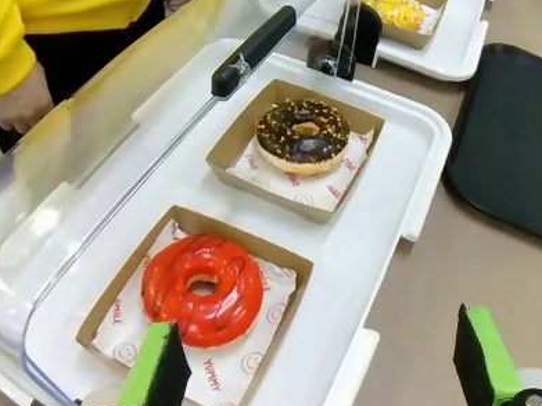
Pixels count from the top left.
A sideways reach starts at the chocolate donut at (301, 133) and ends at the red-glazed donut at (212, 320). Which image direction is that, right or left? left
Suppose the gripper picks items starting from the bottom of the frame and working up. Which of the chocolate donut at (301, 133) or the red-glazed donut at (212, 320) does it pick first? the red-glazed donut
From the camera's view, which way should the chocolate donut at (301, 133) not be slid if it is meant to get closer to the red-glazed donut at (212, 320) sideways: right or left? right
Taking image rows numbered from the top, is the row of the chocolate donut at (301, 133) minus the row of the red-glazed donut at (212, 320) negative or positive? negative
